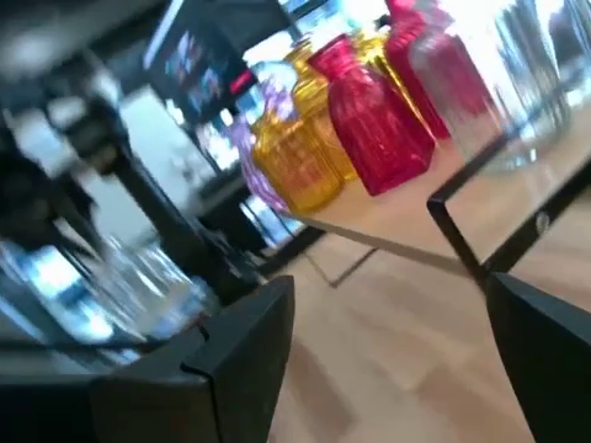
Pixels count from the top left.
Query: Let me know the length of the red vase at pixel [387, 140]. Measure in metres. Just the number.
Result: 0.111
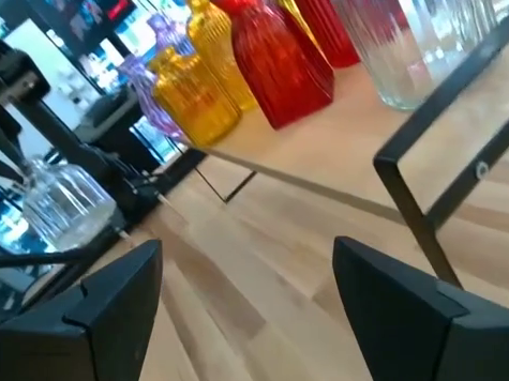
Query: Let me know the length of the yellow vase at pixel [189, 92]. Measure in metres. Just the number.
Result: 0.096
